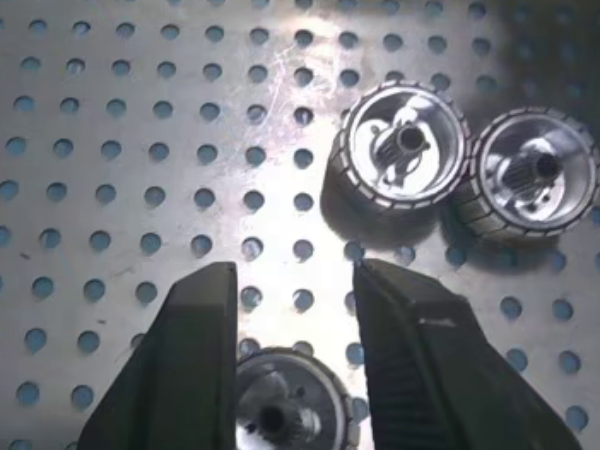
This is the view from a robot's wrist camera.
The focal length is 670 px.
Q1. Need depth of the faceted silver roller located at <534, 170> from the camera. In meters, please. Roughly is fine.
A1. 0.19 m.

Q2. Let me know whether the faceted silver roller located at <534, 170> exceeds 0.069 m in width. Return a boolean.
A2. False

